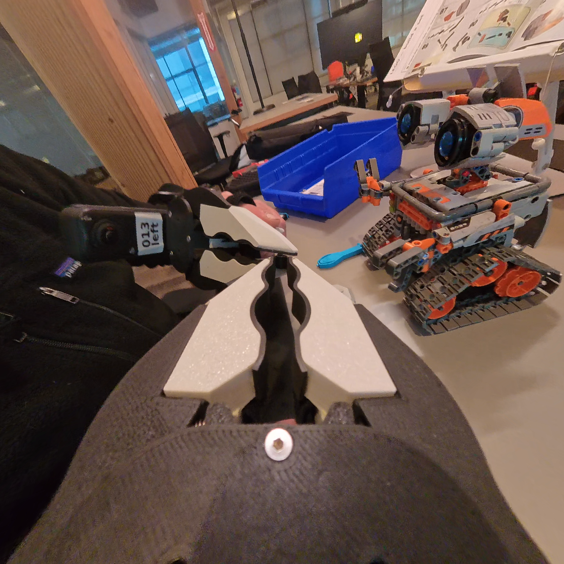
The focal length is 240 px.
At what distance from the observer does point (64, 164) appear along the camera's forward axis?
3.204 meters

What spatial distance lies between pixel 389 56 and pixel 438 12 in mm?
2376

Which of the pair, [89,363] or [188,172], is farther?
[188,172]

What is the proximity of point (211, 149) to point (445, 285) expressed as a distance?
2.947 metres

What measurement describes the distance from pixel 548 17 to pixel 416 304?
357 mm

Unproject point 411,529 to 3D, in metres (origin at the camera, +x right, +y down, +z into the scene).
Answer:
(0.021, 0.041, 0.039)

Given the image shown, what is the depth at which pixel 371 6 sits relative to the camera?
15.924 ft

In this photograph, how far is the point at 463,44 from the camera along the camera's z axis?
342 mm

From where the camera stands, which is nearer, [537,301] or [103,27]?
[537,301]

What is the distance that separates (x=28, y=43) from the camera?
521 mm

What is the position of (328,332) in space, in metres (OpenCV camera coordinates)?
(0.016, 0.018, 0.082)

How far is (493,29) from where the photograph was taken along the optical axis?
1.018 ft

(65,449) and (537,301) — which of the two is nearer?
(65,449)

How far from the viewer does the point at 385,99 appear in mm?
2448

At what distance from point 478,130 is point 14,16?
893 millimetres

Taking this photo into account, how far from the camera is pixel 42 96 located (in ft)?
9.940

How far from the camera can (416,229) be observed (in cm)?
24.1

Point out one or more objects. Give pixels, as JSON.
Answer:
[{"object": "small black plastic peg", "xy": [280, 260]}]
